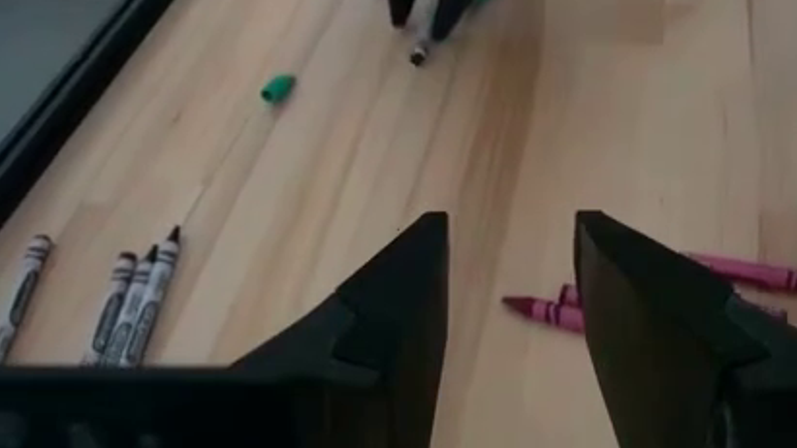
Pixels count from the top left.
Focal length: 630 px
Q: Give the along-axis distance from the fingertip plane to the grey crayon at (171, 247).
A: About 0.174 metres.
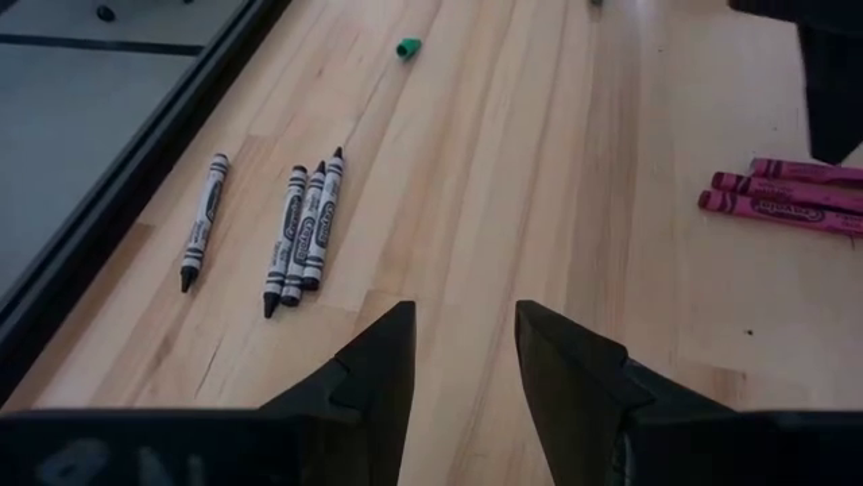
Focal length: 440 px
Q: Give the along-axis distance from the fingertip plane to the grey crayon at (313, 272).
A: About 0.100 metres.
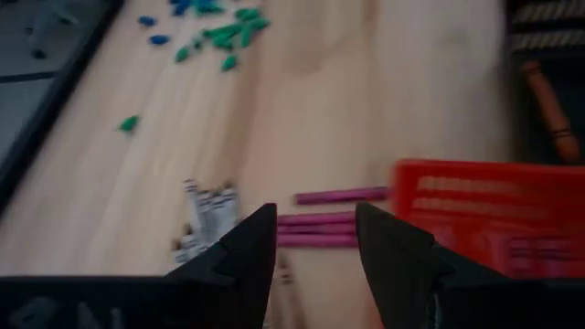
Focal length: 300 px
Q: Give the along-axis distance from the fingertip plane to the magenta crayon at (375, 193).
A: About 0.112 metres.
